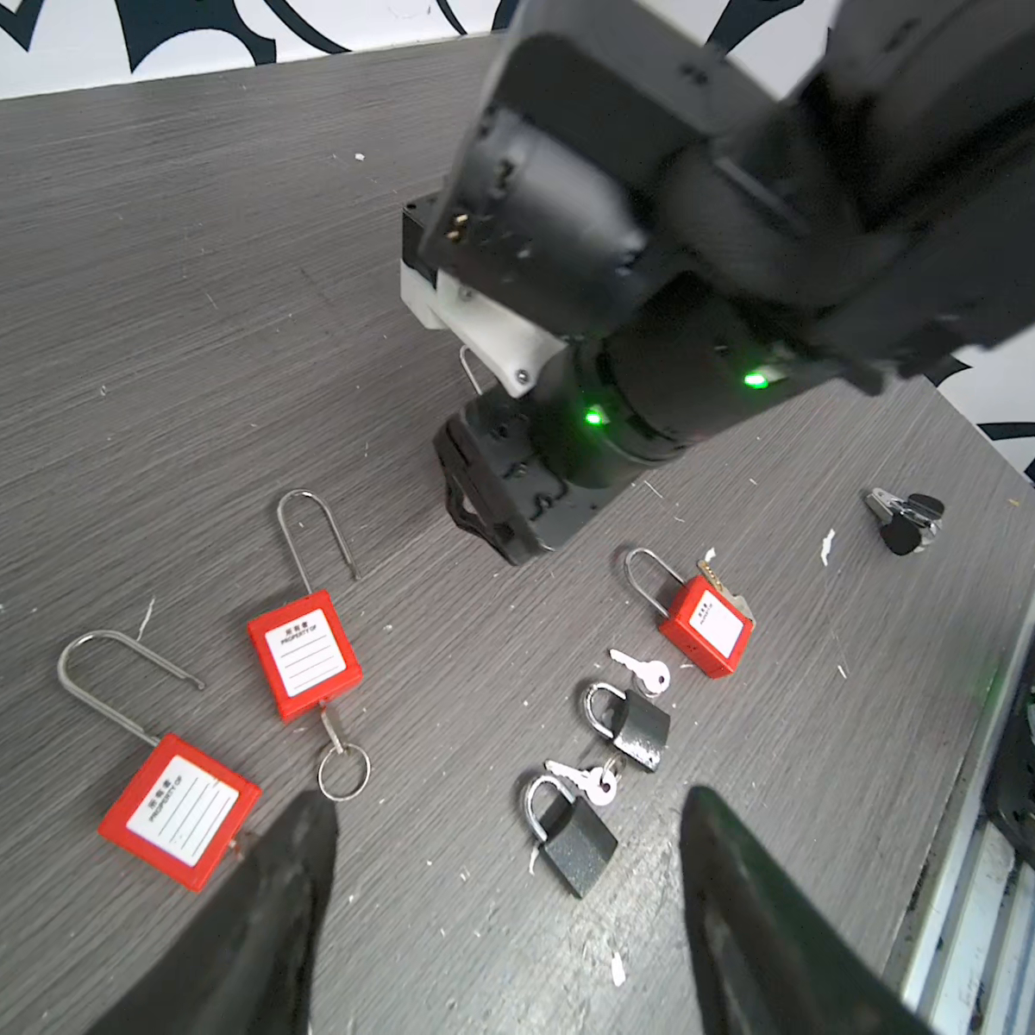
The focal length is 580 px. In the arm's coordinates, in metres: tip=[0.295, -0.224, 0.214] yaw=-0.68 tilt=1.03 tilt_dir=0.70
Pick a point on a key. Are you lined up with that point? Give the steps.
Key: at (649, 670)
Spot straight below the gripper: (360, 848)
Error right in the picture ≈ 0.159 m
Error up in the picture ≈ 0.086 m
Picture right, in the arm's axes = (cos(yaw), sin(yaw)) = (cos(-0.68), sin(-0.68)) = (0.778, -0.629)
Picture up, in the arm's axes = (-sin(yaw), cos(yaw)) = (0.629, 0.778)
Move = error right · picture right + error up · picture up = 0.159 · (0.778, -0.629) + 0.086 · (0.629, 0.778) = (0.178, -0.033) m
New position = tip + move = (0.295, -0.224) + (0.178, -0.033) = (0.473, -0.257) m
Length of the move = √(0.178² + (-0.033)²) = 0.181 m
Lined up (within 0.02 m)? 0.181 ≥ 0.02, so no
